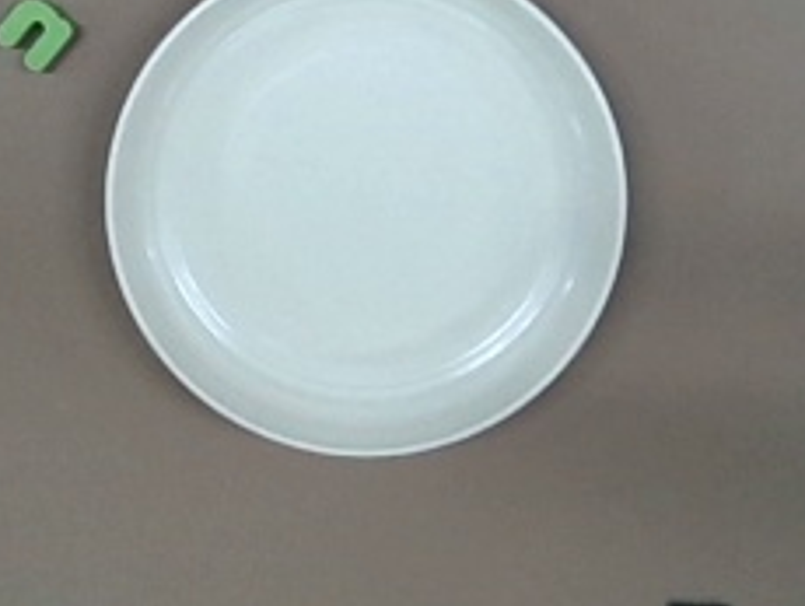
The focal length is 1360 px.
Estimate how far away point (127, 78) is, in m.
0.534
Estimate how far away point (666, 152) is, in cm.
53.8
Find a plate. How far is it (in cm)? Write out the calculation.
Pixel: (369, 183)
Endpoints: (106, 199), (624, 199)
Size in the image = 624 - 106 = 518 px
Real size ≈ 19.8 cm
Distance = focal length · real size / size in the image = 1360 · 19.8 / 518 = 52.0 cm
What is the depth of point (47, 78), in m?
0.533
